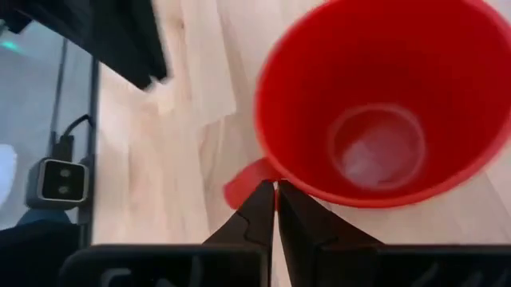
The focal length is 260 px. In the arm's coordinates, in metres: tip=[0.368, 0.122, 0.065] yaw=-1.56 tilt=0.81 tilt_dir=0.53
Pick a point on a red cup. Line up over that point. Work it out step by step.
Red cup: at (384, 96)
Going straight down, the gripper lands at: (322, 204)
Error right in the picture ≈ 0.047 m
Error up in the picture ≈ 0.056 m
Picture right, in the arm's axes = (cos(yaw), sin(yaw)) = (cos(-1.56), sin(-1.56)) = (0.011, -1.000)
Picture up, in the arm's axes = (-sin(yaw), cos(yaw)) = (1.000, 0.011)
Move = error right × picture right + error up × picture up = 0.047 × (0.011, -1.000) + 0.056 × (1.000, 0.011) = (0.057, -0.046) m
New position = tip + move = (0.368, 0.122) + (0.057, -0.046) = (0.425, 0.076) m
Distance to move = √(0.057² + (-0.046)²) = 0.073 m
Lined up to begin with (within 0.02 m)? 0.073 ≥ 0.02, so no
